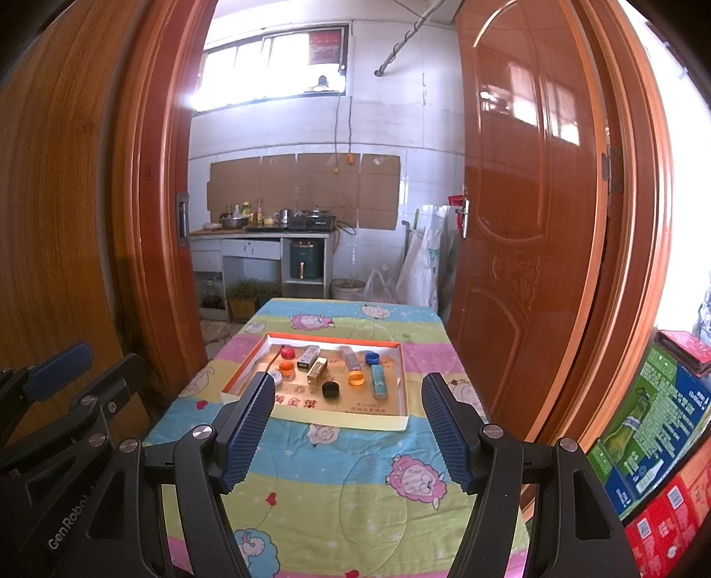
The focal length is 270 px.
is the gold box at (317, 370) nearer to camera compared to the kitchen counter at (263, 234)
[a] Yes
[b] No
a
Could you check if the blue lighter at (379, 381) is closer to the camera than 200 millimeters?
[a] Yes
[b] No
b
If you measured from the camera, would the black cap at (330, 389) or the blue cap at (371, 357) be closer?
[a] the blue cap
[b] the black cap
b
What's the distance to the shallow cardboard tray at (402, 387) from the camera position?
[a] 954 millimeters
[b] 223 millimeters
[c] 461 millimeters
[d] 108 millimeters
c
Is it more than 700 millimeters from the camera to the spot at pixel (387, 434)?
[a] No
[b] Yes
a
By how much does the camera's distance to the spot at pixel (229, 115) exceed its distance to the spot at pixel (294, 525)?
[a] 962 millimeters
[b] 1770 millimeters
[c] 3255 millimeters
b
